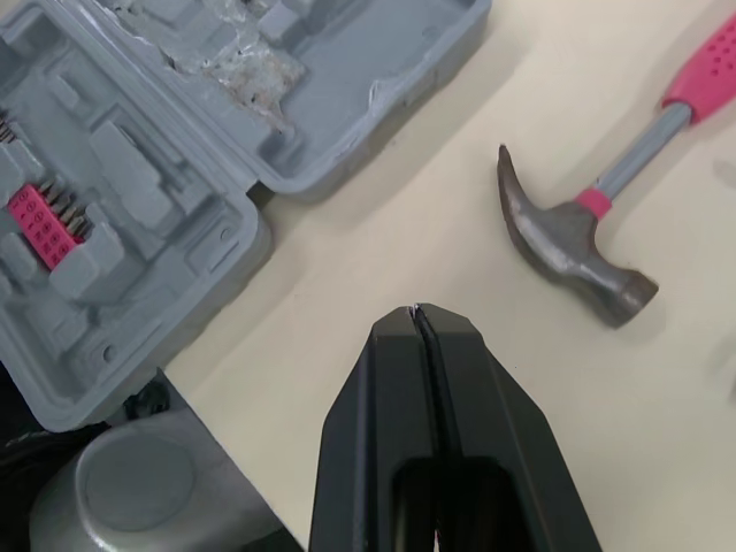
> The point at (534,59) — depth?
185 mm
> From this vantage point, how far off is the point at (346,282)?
181 mm
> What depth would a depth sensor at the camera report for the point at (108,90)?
223 mm
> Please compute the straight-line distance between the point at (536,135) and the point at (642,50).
53 mm
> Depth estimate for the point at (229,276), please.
173 mm
